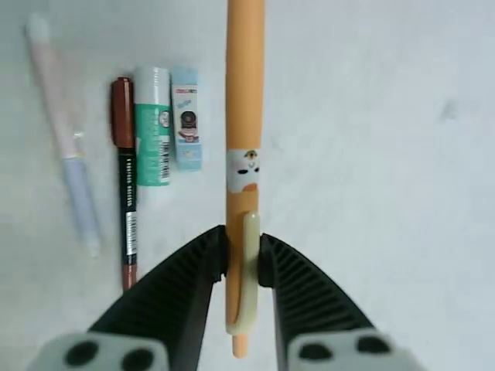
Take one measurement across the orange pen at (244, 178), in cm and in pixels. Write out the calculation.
True size ≈ 1.1 cm
Edges: (226, 178), (258, 179)
Size in pixels = √((258 − 226)² + (179 − 178)²) = 32 px
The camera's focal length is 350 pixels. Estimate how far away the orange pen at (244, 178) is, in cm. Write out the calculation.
Depth = focal length × true size / size in pixels = 350 × 1.1 / 32 = 12.0 cm
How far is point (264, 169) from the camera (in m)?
0.241
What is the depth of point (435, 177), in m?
0.267
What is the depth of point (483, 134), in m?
0.266
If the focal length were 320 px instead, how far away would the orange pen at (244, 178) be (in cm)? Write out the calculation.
Depth = focal length × true size / size in pixels = 320 × 1.1 / 32 = 11.0 cm
